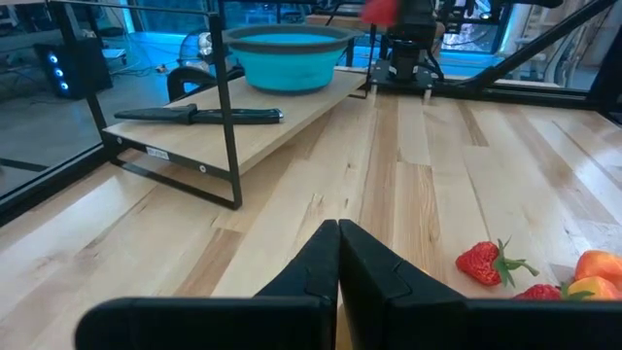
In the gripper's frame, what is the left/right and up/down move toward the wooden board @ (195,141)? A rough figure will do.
It's 6 in left and 1 in down in the gripper's frame.

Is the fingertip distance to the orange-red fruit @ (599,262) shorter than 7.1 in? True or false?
False

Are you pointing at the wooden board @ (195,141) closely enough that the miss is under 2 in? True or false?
False

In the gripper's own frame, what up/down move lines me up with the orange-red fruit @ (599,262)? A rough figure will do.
You'd move 3 in down.

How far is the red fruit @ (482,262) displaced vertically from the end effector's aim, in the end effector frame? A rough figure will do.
Target offset 3 in down.

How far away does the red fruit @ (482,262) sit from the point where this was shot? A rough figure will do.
It's 9 in away.

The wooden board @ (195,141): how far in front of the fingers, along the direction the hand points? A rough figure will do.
About 10 in.

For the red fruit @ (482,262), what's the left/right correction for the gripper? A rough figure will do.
5 in right, approximately.

